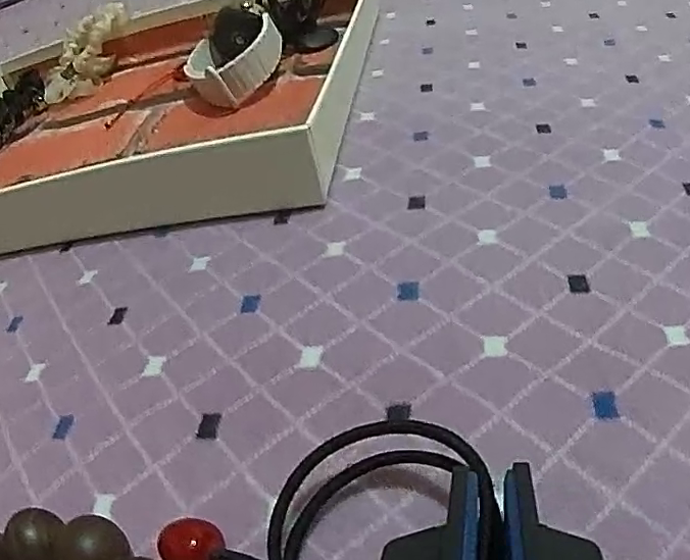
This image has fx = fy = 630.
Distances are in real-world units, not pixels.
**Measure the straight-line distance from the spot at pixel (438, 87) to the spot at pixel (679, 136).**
Somewhere around 12.4 cm.

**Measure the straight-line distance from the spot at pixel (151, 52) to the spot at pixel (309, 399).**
Somewhere around 37.7 cm.

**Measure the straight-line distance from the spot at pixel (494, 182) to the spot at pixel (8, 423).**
Somewhere around 19.8 cm.

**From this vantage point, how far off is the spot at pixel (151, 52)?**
Around 45.2 cm.

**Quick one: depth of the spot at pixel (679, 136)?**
It's about 24.1 cm away.

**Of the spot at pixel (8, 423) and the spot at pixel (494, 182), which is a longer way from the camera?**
The spot at pixel (494, 182), I'd say.

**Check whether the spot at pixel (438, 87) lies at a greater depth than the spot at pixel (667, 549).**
yep

